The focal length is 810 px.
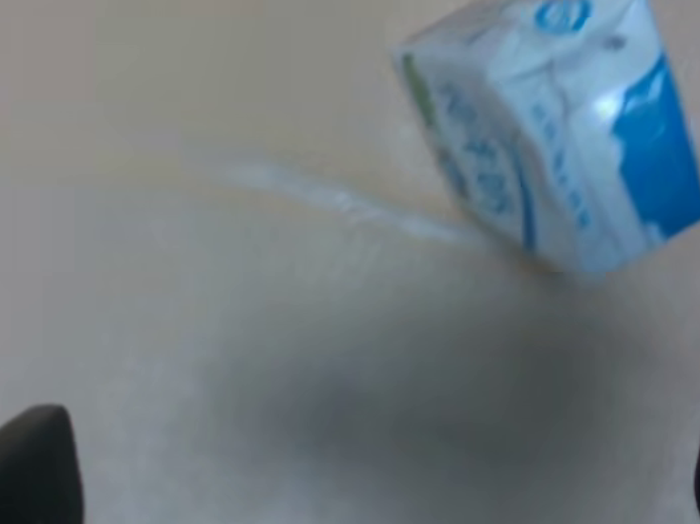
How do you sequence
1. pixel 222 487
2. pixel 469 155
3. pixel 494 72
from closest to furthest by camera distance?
pixel 494 72, pixel 469 155, pixel 222 487

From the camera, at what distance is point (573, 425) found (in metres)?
0.347

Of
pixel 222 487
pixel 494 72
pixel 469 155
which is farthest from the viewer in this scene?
pixel 222 487

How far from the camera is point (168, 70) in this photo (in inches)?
10.90

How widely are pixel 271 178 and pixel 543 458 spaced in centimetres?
16.9

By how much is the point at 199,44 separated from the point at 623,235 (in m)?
0.155

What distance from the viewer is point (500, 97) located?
201 mm

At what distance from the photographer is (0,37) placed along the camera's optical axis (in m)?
0.263

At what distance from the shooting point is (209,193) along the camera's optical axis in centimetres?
29.1

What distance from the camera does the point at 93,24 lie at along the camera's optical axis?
268 millimetres

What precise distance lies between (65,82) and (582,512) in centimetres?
27.5

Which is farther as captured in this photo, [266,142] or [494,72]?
[266,142]

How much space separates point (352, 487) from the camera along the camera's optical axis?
33.4cm

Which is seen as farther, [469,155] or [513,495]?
[513,495]

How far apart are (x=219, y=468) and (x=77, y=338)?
7.6cm

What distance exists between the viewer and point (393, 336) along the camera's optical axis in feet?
1.052

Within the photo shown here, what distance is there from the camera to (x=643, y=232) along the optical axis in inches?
8.26

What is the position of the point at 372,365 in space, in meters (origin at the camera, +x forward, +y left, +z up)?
(0.322, -0.009, -0.041)

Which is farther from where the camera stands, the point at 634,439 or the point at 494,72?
the point at 634,439

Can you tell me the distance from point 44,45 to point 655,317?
0.847 feet

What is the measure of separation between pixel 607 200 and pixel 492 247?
0.372 ft

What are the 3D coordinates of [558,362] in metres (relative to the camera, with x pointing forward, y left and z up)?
(0.338, -0.087, -0.042)

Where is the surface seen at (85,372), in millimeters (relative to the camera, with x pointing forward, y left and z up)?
(299, 97, -40)
